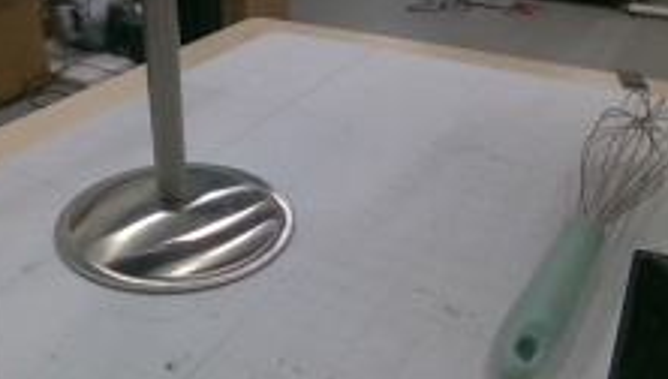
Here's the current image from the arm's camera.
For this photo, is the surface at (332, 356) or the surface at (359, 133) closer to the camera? surface at (332, 356)
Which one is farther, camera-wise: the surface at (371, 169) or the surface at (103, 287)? surface at (371, 169)
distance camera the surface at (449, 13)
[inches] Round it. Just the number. 123
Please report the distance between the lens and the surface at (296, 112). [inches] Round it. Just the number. 22
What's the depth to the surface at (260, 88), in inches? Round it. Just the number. 24
